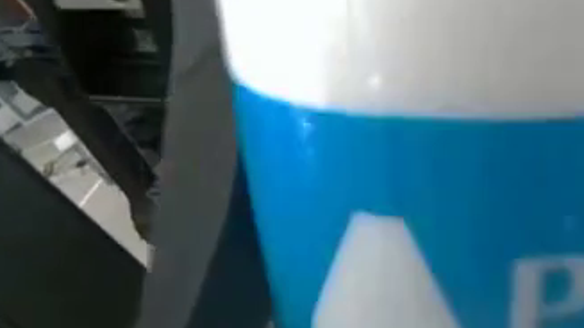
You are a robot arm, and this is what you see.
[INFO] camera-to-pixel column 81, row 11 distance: 13.2 cm
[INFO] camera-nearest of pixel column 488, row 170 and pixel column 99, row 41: pixel column 488, row 170
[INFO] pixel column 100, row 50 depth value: 14.0 cm
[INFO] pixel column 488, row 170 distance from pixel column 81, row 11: 11.4 cm
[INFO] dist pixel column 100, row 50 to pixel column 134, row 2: 2.1 cm
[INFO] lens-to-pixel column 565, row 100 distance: 3.7 cm
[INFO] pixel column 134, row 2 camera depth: 12.4 cm
